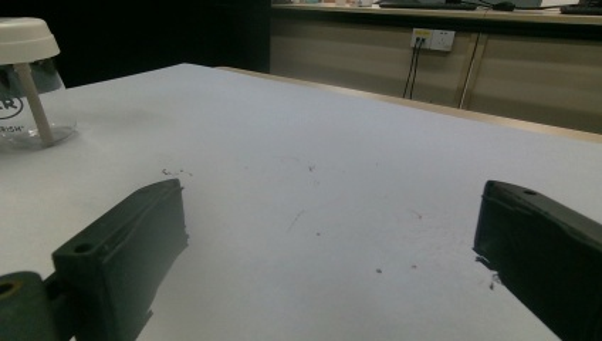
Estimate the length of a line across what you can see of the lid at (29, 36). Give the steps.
True size ≈ 3.7 cm
Edge pixels: (29, 19), (29, 61)
Size in pixels = 61 - 19 = 42 px
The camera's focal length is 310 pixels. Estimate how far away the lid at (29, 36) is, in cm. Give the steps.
Depth = focal length * true size / size in pixels = 310 * 3.7 / 42 = 27.3 cm
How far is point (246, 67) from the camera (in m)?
1.316
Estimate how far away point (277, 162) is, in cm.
29.2
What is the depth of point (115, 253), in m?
0.060
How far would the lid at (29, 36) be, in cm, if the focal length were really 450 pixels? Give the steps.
Depth = focal length * true size / size in pixels = 450 * 3.7 / 42 = 39.6 cm
